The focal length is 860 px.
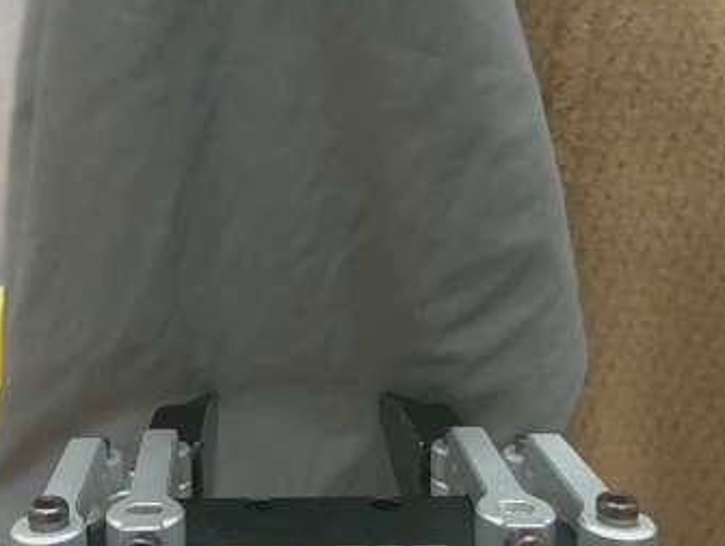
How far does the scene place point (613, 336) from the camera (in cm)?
22.1

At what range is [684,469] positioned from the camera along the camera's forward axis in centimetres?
22.3

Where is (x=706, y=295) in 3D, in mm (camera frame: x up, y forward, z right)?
(-5, 216, 82)

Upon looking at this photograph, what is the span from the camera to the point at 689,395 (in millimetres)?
220

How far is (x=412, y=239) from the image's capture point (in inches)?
7.93

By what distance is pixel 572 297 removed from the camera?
0.208 m

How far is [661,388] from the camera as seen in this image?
22.2 centimetres

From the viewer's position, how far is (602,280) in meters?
0.219

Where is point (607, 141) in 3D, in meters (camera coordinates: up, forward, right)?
(0.032, 0.216, 0.059)

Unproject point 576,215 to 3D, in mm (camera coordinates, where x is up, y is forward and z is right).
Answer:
(14, 219, 53)

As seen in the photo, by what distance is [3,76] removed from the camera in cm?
184.4

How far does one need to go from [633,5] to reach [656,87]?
0.068 ft

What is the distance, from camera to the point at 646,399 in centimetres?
22.3
